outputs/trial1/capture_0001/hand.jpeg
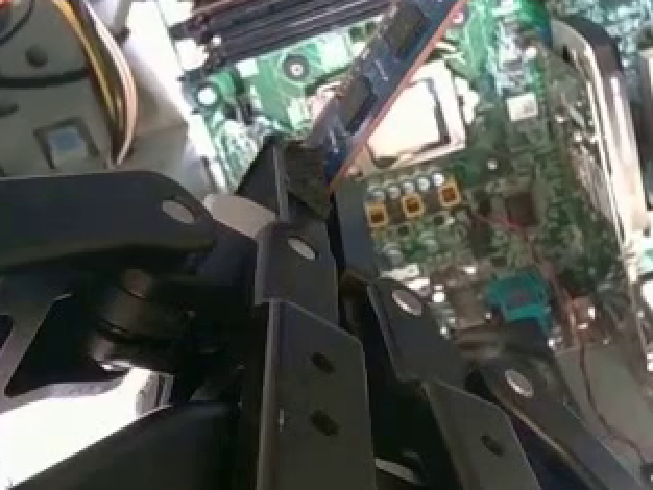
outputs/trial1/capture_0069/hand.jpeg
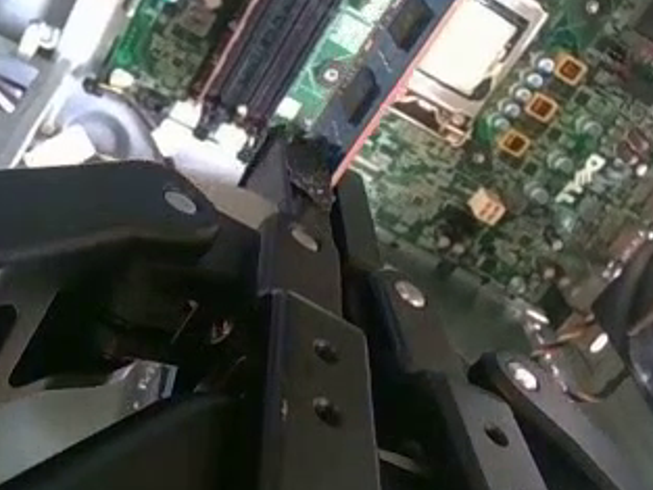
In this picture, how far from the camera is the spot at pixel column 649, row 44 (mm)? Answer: approximately 342 mm
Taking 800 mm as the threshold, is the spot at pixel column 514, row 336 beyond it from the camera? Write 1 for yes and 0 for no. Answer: 0
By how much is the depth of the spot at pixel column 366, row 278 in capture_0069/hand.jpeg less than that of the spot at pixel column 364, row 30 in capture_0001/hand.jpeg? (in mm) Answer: 242 mm
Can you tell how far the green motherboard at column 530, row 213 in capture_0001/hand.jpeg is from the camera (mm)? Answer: approximately 419 mm
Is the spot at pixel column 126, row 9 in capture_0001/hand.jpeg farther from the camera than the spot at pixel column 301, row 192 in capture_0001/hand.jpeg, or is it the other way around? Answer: the spot at pixel column 126, row 9 in capture_0001/hand.jpeg
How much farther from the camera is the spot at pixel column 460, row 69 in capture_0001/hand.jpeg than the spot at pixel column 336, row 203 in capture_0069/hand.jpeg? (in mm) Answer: 233 mm
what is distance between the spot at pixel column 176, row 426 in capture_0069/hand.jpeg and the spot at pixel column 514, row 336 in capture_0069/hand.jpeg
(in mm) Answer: approximately 322 mm
